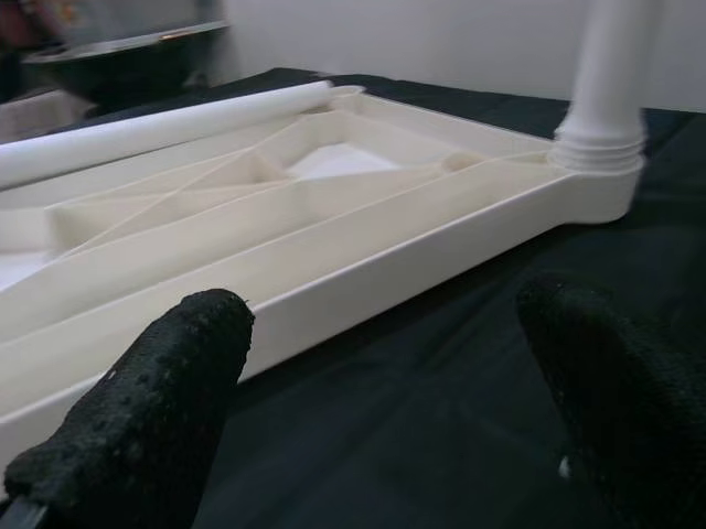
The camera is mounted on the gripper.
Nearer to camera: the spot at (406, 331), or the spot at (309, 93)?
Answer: the spot at (406, 331)
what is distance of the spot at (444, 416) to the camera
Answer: 179 mm
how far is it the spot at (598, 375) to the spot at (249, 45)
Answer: 1003 mm
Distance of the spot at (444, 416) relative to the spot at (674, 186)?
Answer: 250 mm
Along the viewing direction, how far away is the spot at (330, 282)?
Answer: 197 mm
